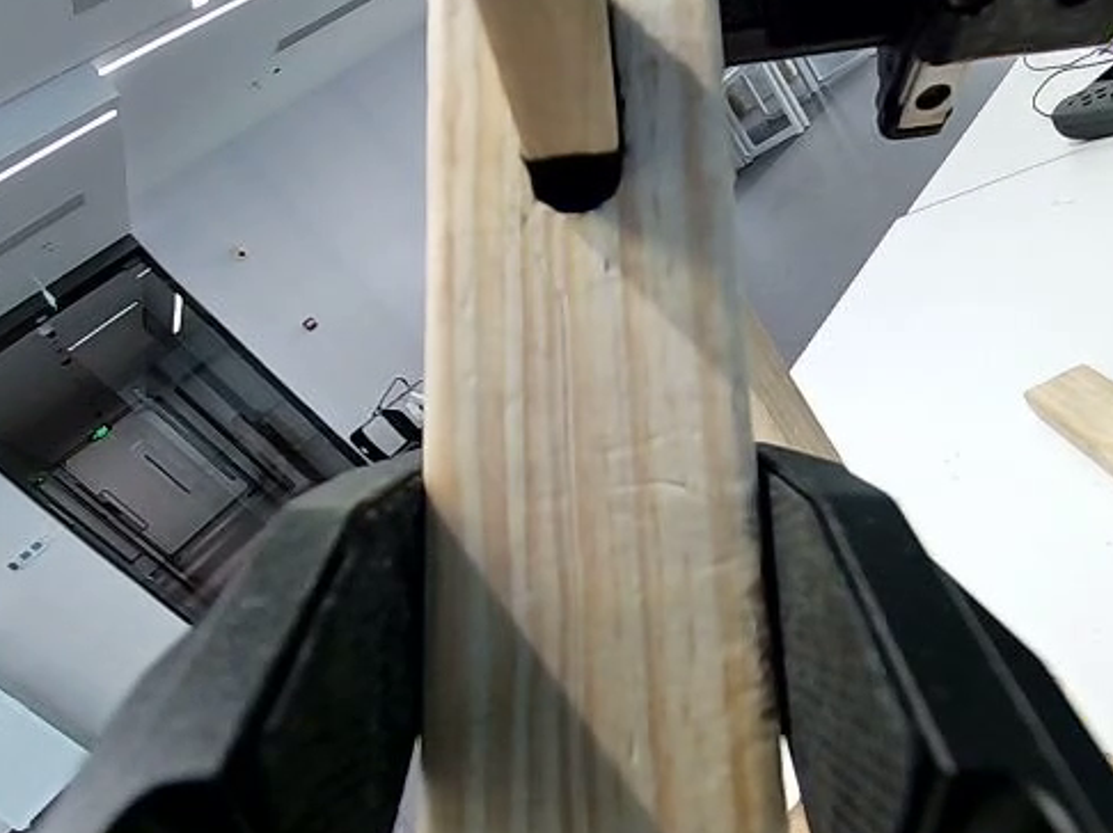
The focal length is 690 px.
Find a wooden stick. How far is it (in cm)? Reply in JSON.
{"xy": [605, 806], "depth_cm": 7.5}
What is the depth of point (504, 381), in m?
0.085
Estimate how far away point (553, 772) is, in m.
0.076
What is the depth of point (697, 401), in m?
0.084
